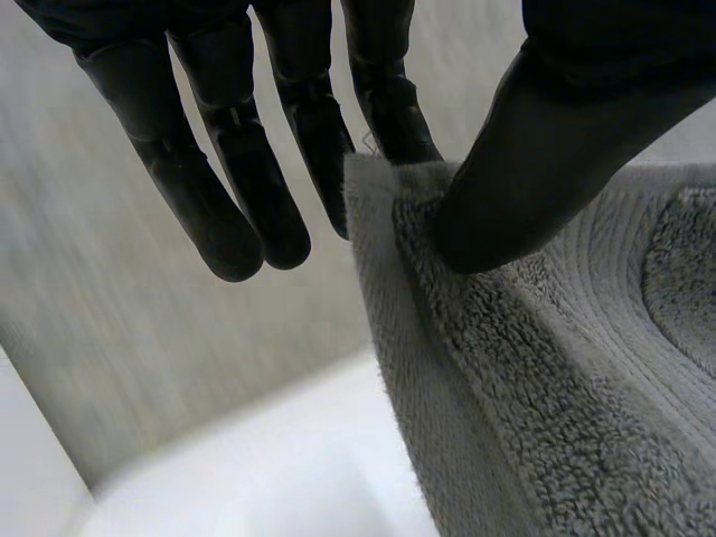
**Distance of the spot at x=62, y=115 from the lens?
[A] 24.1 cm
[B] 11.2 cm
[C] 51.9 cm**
C

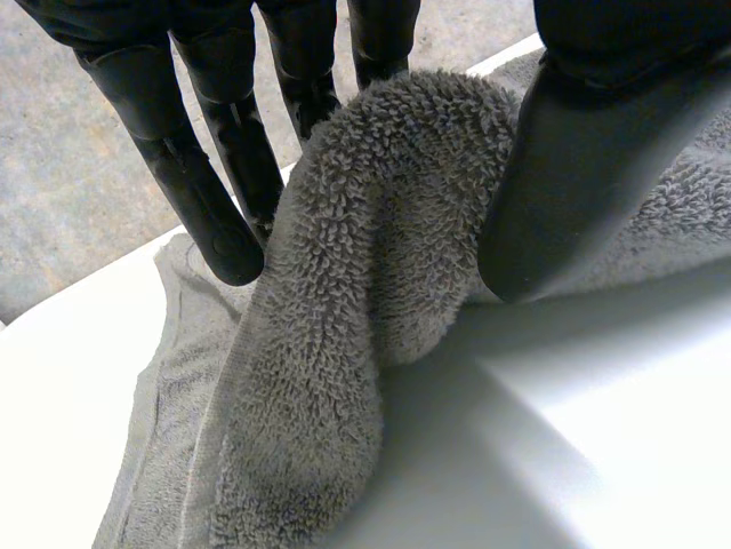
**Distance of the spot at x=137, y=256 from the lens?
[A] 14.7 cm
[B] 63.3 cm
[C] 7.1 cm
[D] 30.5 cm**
B

